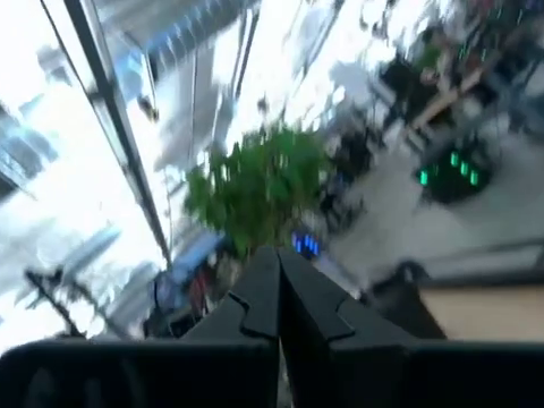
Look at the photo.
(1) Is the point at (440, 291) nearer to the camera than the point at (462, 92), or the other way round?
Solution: the point at (440, 291)
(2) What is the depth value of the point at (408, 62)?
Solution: 11.5 feet
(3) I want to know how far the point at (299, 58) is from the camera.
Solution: 12.9 feet
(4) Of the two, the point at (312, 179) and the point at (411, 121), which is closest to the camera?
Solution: the point at (312, 179)
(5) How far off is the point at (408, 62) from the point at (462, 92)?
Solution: 1.8 feet
